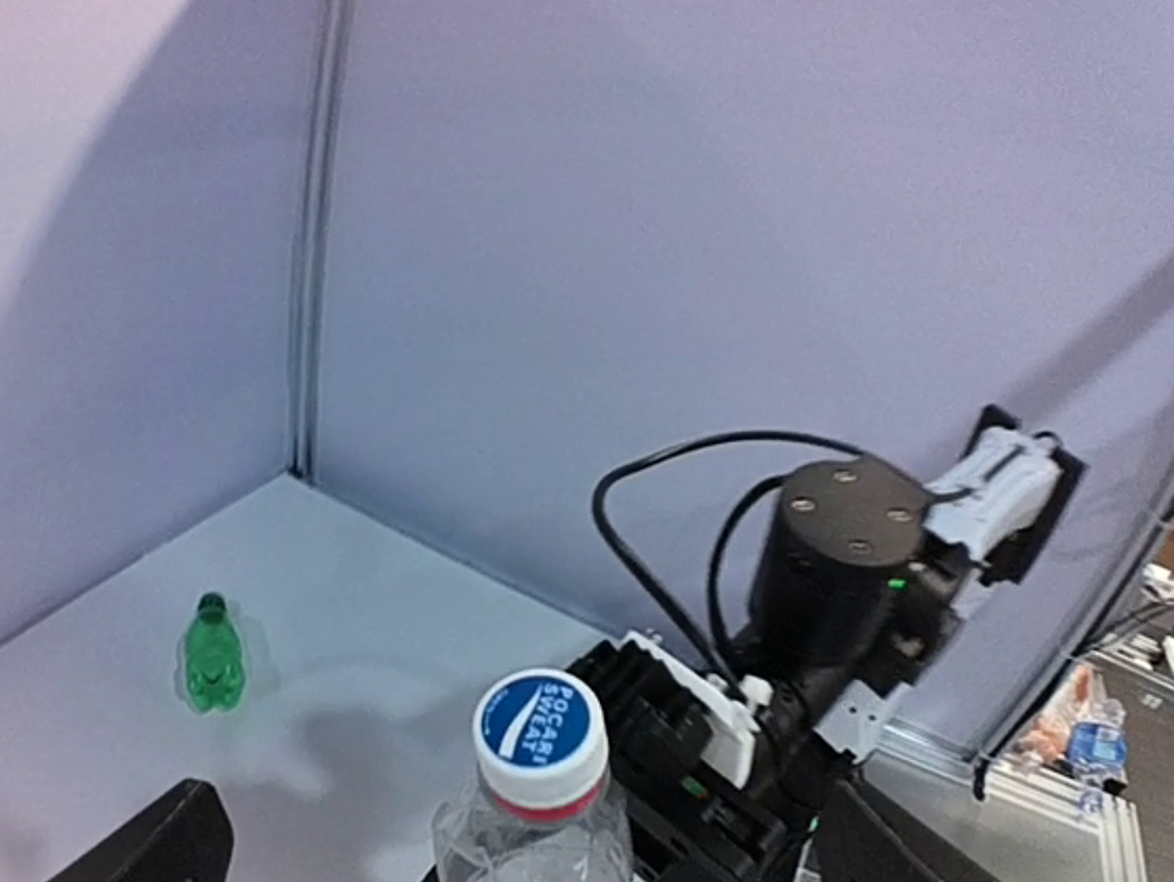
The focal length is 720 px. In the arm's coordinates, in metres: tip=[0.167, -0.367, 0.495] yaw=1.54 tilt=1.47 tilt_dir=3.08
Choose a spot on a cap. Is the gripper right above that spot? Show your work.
Cap: at (541, 748)
Spot straight below the gripper: below the picture
Gap right in the picture ≈ 0.013 m
Gap up in the picture ≈ 0.042 m
Picture right, in the arm's axes = (cos(yaw), sin(yaw)) = (cos(1.54), sin(1.54)) = (0.031, 1.000)
Picture up, in the arm's axes = (-sin(yaw), cos(yaw)) = (-1.000, 0.031)
Move = gap right × picture right + gap up × picture up = 0.013 × (0.031, 1.000) + 0.042 × (-1.000, 0.031) = (-0.042, 0.014) m
New position = tip + move = (0.167, -0.367) + (-0.042, 0.014) = (0.125, -0.353) m
Length of the move = √((-0.042)² + 0.014²) = 0.044 m
Lined up (within 0.02 m)? 0.044 ≥ 0.02, so no
